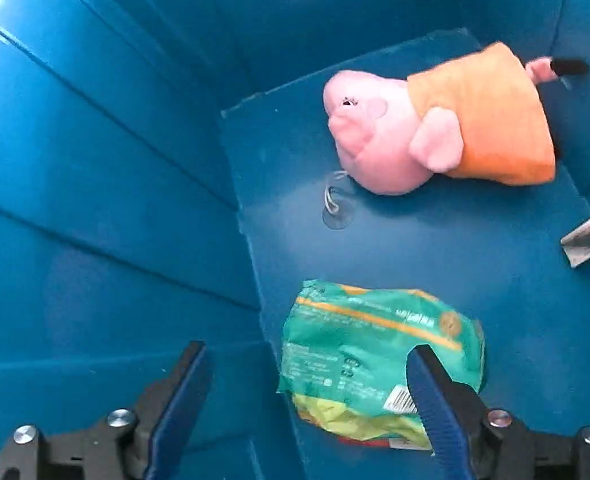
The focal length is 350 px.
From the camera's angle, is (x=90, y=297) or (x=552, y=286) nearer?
(x=90, y=297)

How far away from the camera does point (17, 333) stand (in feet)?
0.33

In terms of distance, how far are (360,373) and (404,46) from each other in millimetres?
337

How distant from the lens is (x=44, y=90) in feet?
0.49

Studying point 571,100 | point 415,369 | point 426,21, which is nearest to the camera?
point 415,369

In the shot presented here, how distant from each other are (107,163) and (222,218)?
5.00 inches

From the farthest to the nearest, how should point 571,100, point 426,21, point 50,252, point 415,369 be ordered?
1. point 426,21
2. point 571,100
3. point 50,252
4. point 415,369

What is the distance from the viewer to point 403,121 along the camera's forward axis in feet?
0.78

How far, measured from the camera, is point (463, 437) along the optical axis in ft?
0.22

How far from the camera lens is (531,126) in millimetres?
196

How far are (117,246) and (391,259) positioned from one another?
0.20 metres

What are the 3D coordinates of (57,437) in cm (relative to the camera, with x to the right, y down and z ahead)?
(-6.6, 5.2, 6.8)

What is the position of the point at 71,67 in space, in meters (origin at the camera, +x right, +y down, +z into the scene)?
(-0.144, -0.113, 0.173)

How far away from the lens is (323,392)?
22.3 centimetres

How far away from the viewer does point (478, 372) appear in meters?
0.18

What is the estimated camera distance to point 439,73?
0.23m

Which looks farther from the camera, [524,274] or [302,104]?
[302,104]

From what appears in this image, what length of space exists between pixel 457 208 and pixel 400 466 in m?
0.22

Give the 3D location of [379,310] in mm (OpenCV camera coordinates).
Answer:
(54, 45, 220)

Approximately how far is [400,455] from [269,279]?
0.19 meters

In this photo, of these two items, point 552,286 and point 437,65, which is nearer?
point 552,286

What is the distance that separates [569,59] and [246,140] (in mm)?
317

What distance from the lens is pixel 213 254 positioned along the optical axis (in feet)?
0.87
